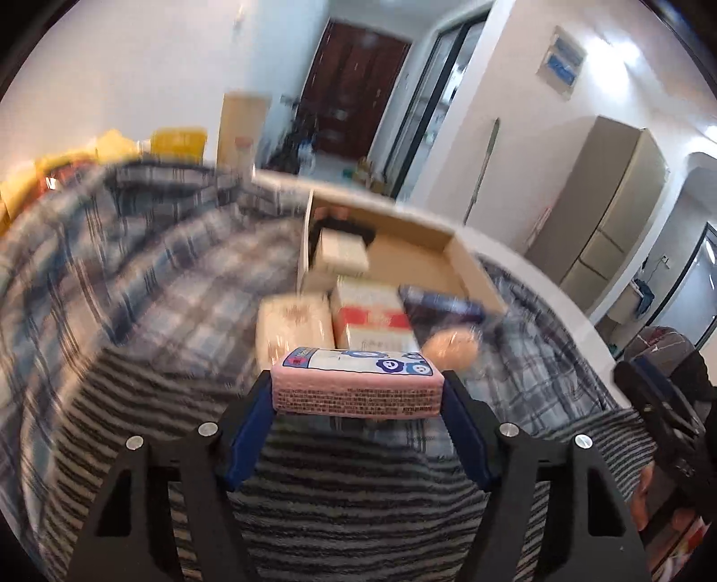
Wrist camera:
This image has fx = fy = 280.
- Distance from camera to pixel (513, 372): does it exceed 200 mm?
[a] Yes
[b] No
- [a] Yes
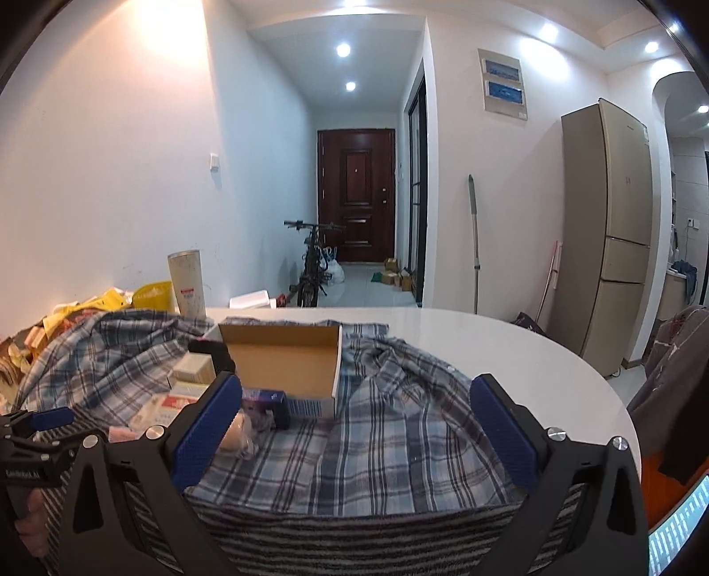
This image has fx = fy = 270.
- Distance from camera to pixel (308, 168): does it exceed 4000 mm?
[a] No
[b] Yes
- [a] No
